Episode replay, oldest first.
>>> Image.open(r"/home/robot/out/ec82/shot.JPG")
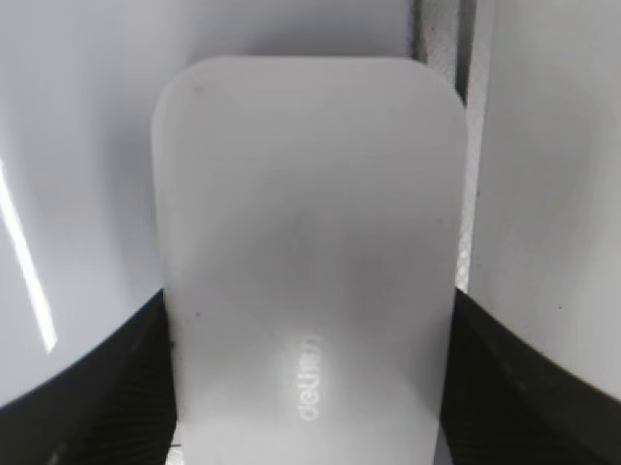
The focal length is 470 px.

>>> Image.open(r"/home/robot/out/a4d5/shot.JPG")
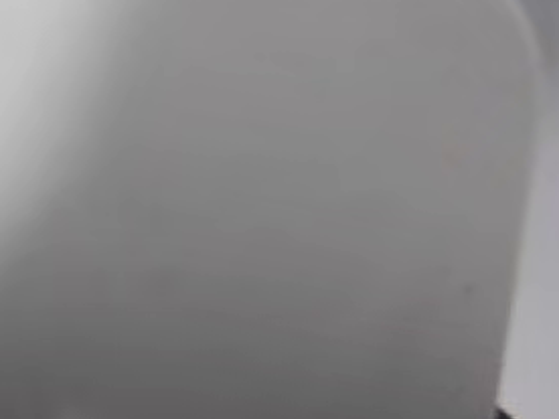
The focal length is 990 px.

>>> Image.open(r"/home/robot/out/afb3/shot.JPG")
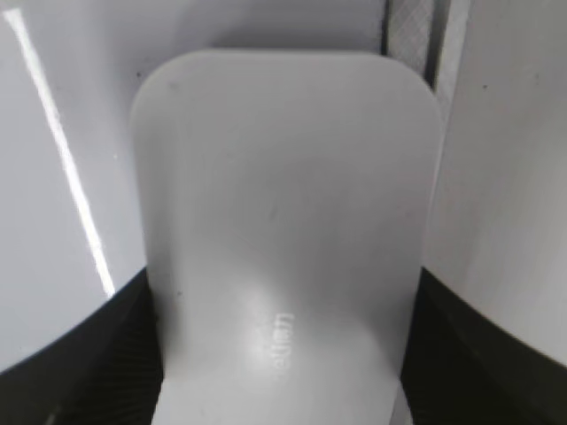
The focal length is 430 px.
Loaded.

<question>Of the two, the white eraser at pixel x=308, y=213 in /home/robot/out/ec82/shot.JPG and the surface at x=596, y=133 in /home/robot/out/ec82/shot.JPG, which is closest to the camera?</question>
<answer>white eraser at pixel x=308, y=213 in /home/robot/out/ec82/shot.JPG</answer>
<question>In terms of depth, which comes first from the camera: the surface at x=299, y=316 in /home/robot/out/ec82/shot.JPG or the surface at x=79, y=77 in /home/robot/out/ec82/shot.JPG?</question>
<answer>surface at x=299, y=316 in /home/robot/out/ec82/shot.JPG</answer>
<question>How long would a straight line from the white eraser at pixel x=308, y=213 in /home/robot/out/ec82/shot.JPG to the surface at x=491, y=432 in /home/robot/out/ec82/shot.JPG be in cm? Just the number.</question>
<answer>4.9</answer>
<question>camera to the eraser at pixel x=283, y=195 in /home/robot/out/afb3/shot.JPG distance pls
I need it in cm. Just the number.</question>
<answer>9.0</answer>
